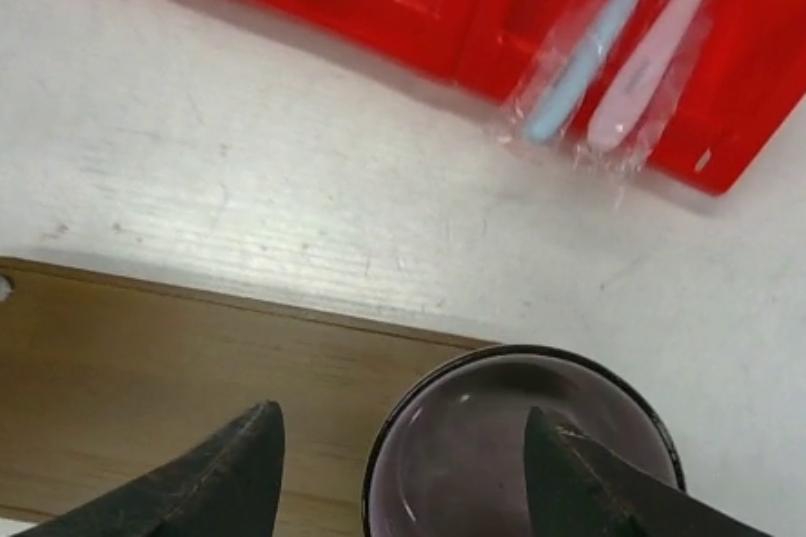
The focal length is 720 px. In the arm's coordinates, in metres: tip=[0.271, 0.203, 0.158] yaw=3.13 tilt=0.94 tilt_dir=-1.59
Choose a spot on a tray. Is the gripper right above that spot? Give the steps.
Tray: at (111, 371)
Spot straight below the gripper: (403, 403)
Gap right in the image: about -0.113 m
Gap up in the image: about 0.013 m
Image right, in the arm's axes = (cos(yaw), sin(yaw)) = (cos(3.13), sin(3.13)) = (-1.000, 0.012)
Image up, in the arm's axes = (-sin(yaw), cos(yaw)) = (-0.012, -1.000)
Move = gap right * image right + gap up * image up = -0.113 * (-1.000, 0.012) + 0.013 * (-0.012, -1.000) = (0.113, -0.014) m
New position = tip + move = (0.271, 0.203) + (0.113, -0.014) = (0.384, 0.189) m
Length of the move = sqrt(0.113^2 + (-0.014)^2) = 0.114 m
Lined up (within 0.02 m)? 0.114 >= 0.02, so no
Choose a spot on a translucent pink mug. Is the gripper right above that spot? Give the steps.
Translucent pink mug: at (514, 507)
Spot straight below the gripper: (403, 403)
Gap right in the image: about 0.043 m
Gap up in the image: about -0.039 m
Image right, in the arm's axes = (cos(yaw), sin(yaw)) = (cos(3.13), sin(3.13)) = (-1.000, 0.012)
Image up, in the arm's axes = (-sin(yaw), cos(yaw)) = (-0.012, -1.000)
Move = gap right * image right + gap up * image up = 0.043 * (-1.000, 0.012) + (-0.039) * (-0.012, -1.000) = (-0.043, 0.040) m
New position = tip + move = (0.271, 0.203) + (-0.043, 0.040) = (0.228, 0.243) m
Length of the move = sqrt((-0.043)^2 + 0.040^2) = 0.059 m
Lined up (within 0.02 m)? 0.059 >= 0.02, so no
